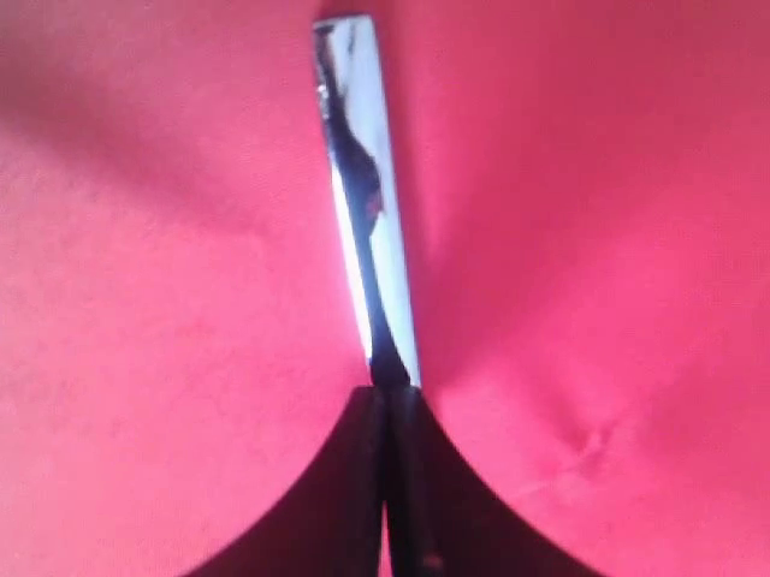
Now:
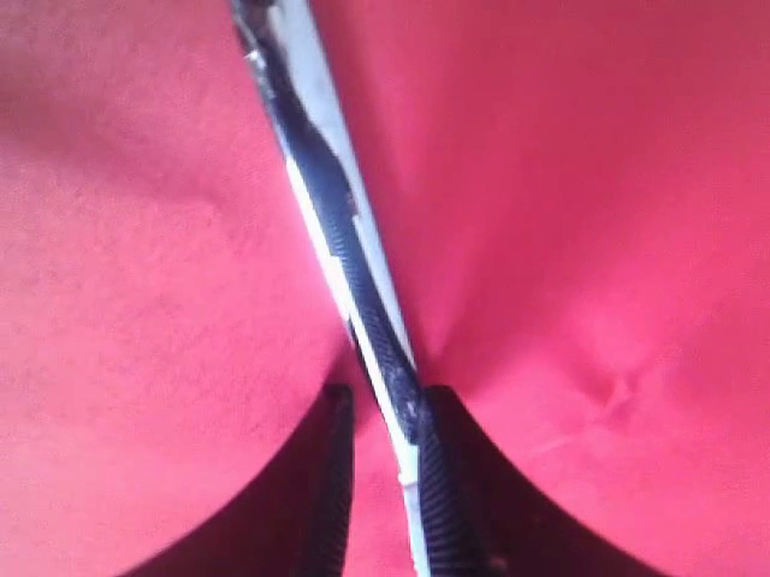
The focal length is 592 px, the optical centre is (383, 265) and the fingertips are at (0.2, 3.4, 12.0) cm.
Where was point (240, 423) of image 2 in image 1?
[249, 445]
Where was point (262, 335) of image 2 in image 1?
[285, 363]
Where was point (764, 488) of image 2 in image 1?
[716, 548]
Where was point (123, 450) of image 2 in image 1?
[138, 463]
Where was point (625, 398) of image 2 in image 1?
[597, 448]
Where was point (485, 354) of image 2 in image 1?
[476, 390]
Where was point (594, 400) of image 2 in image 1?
[570, 447]
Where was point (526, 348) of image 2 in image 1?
[513, 389]
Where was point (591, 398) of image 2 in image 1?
[566, 445]
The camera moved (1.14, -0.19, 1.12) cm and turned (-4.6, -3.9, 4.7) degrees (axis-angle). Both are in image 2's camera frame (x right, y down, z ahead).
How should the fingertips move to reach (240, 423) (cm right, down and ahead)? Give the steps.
Match in image 1: (249, 445)
Lens distortion: small
With the camera's turn undone = (249, 445) rotated by (4.6, 3.9, -4.7) degrees = (306, 401)
Parallax in x = 306 - 240 = 66 px
Pixels from centre = 306 - 383 = -77 px
Depth = (focal length × move right - pixels from centre × move ahead) / parallax = (592 × 1.14 - (-77) × 1.12) / 66 = (674.88 - (-86.24)) / 66 = 761.12 / 66 = 11.5 cm
Right of the camera = (x - centre x) × depth / focal length = (240 - 383) × 11.5 / 592 = -2.8 cm
Down from the camera = (y - centre y) × depth / focal length = (423 - 265) × 11.5 / 592 = 3.1 cm
From the fingertips = (right, down, depth) - fingertips = (-2.8, 3.1, 11.5) - (0.2, 3.4, 12.0) = (-3.0, -0.3, -0.5) cm
Between the fingers? maybe
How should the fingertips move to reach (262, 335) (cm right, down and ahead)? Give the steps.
Match in image 1: (285, 363)
Lens distortion: small
With the camera's turn undone = (285, 363) rotated by (4.6, 3.9, -4.7) degrees = (333, 320)
Parallax in x = 333 - 262 = 71 px
Pixels from centre = 333 - 383 = -50 px
Depth = (focal length × move right - pixels from centre × move ahead) / parallax = (592 × 1.14 - (-50) × 1.12) / 71 = (674.88 - (-56)) / 71 = 730.88 / 71 = 10.3 cm
Right of the camera = (x - centre x) × depth / focal length = (262 - 383) × 10.3 / 592 = -2.1 cm
Down from the camera = (y - centre y) × depth / focal length = (335 - 265) × 10.3 / 592 = 1.2 cm
From the fingertips = (right, down, depth) - fingertips = (-2.1, 1.2, 10.3) - (0.2, 3.4, 12.0) = (-2.3, -2.2, -1.7) cm
Between the fingers? no
